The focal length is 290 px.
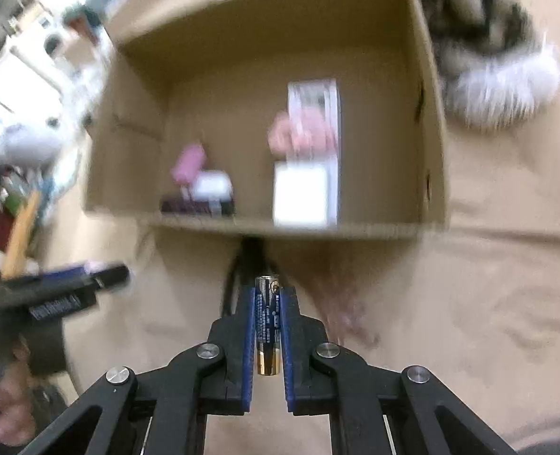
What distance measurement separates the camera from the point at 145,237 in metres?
0.294

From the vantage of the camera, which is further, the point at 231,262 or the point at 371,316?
the point at 231,262

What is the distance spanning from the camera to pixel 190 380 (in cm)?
6.5

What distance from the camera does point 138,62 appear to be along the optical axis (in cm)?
24.1

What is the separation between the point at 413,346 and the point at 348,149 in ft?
0.543

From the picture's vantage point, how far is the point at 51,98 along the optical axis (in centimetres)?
184.7

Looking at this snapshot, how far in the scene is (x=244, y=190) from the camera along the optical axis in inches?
10.55

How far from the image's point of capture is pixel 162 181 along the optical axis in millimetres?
294

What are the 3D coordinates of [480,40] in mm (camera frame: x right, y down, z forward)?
(222, -201, 211)

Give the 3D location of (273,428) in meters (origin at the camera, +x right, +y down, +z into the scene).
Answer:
(-0.003, 0.154, 0.185)

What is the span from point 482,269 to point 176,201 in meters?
0.272

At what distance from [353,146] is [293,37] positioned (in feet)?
0.396

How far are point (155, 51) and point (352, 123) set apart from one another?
21.6cm

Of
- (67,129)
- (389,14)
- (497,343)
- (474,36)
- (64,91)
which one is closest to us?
(497,343)

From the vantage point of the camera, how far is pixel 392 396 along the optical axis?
0.207 ft

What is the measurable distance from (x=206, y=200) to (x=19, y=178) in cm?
202.2

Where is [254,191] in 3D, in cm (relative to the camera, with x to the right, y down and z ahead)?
(-2.3, -3.3, 26.4)

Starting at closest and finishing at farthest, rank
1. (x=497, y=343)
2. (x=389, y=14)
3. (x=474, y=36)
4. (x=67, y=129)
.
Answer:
(x=497, y=343) < (x=389, y=14) < (x=474, y=36) < (x=67, y=129)

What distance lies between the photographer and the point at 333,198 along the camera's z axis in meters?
0.208

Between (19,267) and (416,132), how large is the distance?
155.5 centimetres

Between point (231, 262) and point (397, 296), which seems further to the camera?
point (231, 262)

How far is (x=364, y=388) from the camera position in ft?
0.203

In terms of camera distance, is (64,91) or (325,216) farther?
(64,91)
